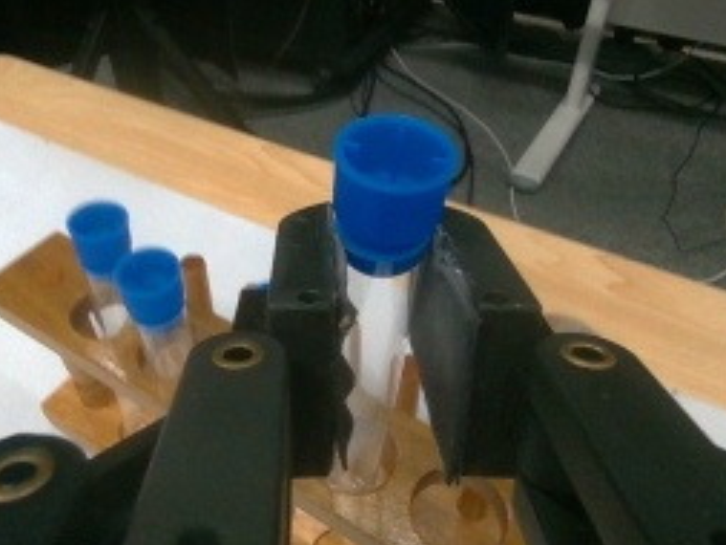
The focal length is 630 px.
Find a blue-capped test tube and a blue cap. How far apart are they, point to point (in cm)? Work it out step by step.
Blue-capped test tube: pixel (99, 222), depth: about 17.0 cm
Blue cap: pixel (394, 150), depth: about 7.3 cm
Offset across the image: about 6.9 cm
Depth offset = 17.0 - 7.3 = 9.7 cm
Distance = sqrt(offset across the image^2 + depth offset^2) = sqrt(6.9^2 + 9.7^2) = 11.9 cm
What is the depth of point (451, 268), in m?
0.082
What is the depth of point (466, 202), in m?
1.362
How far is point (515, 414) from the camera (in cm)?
7.6
